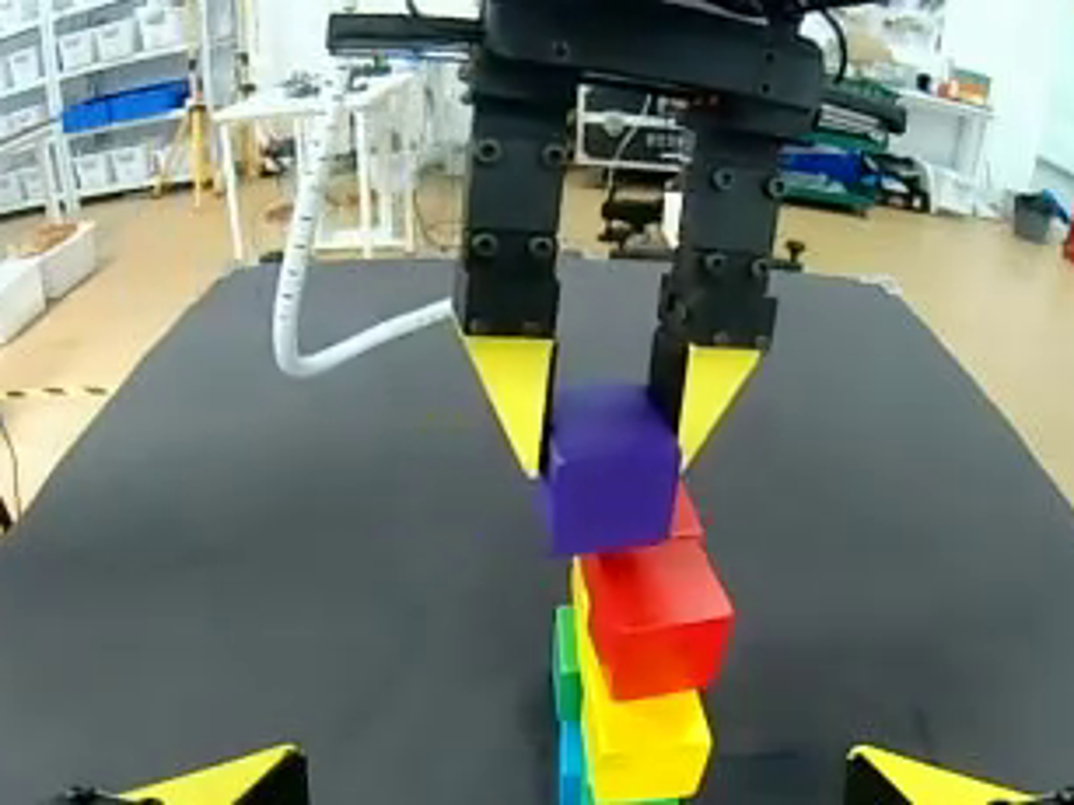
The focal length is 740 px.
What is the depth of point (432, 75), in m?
3.385
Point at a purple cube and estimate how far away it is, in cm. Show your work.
Location: (617, 453)
Opposite edges: (612, 386), (612, 551)
Span in the image = 551 - 386 = 165 px
True span ~ 4.2 cm
Depth = focal length * true span / span in the image = 740 * 4.2 / 165 = 18.8 cm
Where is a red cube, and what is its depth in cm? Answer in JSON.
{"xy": [662, 614], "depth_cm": 18.7}
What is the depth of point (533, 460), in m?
0.177
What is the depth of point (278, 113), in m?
1.794
